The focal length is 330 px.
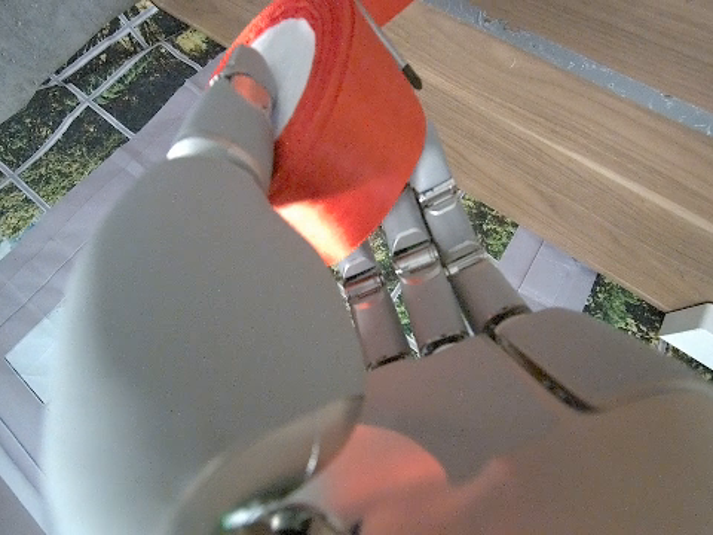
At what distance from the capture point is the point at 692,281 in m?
0.49

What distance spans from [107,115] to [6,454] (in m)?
0.58

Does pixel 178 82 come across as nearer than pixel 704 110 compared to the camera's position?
No

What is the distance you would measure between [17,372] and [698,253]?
3.250 feet

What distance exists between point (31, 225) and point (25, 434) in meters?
0.34

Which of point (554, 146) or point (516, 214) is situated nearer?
point (554, 146)

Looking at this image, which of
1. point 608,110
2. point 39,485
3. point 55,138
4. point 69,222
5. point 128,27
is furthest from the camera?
point 128,27

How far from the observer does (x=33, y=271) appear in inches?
21.74

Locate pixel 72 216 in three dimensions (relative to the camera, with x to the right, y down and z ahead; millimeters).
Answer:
(-522, -86, 589)

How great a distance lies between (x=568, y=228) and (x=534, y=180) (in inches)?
3.91

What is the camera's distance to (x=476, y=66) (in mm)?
441

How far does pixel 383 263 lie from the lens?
0.56 m

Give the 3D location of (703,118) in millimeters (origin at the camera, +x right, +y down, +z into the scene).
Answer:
(344, -136, 347)

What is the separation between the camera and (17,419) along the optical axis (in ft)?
1.53

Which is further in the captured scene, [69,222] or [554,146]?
[69,222]

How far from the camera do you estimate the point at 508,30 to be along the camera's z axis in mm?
390

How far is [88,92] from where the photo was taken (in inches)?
26.72

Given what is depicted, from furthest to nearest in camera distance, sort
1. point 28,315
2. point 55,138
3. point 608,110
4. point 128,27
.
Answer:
point 128,27
point 55,138
point 28,315
point 608,110

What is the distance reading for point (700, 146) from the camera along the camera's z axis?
1.201 feet

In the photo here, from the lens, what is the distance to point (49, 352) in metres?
0.50

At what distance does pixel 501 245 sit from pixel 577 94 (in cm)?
24.7

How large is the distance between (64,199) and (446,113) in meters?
0.70

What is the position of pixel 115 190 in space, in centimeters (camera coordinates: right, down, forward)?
(-45.4, -13.2, 60.7)
